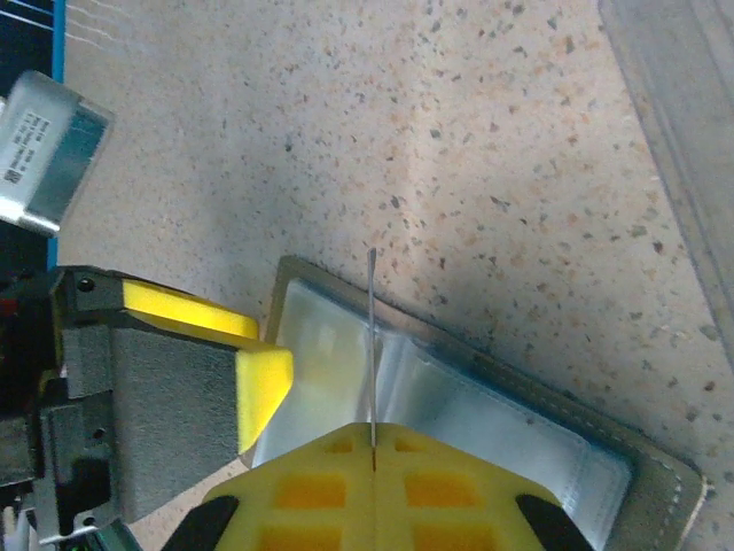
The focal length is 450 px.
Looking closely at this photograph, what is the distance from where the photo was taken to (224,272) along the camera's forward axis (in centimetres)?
24.4

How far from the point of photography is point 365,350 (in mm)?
168

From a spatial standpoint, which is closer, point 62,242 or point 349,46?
point 349,46

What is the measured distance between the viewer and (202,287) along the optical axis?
0.262 metres

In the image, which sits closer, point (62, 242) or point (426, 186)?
point (426, 186)

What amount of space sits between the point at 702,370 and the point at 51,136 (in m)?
0.177

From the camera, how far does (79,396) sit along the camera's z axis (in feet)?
0.403

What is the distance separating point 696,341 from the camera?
9.7cm

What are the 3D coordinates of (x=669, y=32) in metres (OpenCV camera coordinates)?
(0.068, -0.056, 0.101)

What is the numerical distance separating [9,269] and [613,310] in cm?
72.9

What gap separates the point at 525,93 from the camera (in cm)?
12.5

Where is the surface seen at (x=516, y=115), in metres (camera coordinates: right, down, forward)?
(0.042, -0.047, 0.127)

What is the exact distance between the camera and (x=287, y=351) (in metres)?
0.170

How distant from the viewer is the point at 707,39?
9.6cm

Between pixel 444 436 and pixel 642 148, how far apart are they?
98mm

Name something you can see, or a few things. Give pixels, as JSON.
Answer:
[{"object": "credit card", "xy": [373, 344]}]

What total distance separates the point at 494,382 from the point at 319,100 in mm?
133

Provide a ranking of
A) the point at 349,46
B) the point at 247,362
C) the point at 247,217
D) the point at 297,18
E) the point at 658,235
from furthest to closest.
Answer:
the point at 247,217, the point at 297,18, the point at 349,46, the point at 247,362, the point at 658,235
